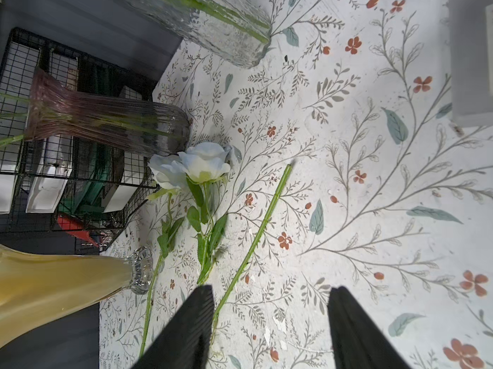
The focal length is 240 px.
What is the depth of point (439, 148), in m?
0.181
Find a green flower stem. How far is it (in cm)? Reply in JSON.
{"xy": [288, 168], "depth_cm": 26.5}
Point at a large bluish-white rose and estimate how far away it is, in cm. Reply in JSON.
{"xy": [203, 159], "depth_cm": 32.4}
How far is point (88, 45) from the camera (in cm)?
52.0
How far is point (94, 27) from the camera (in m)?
0.495
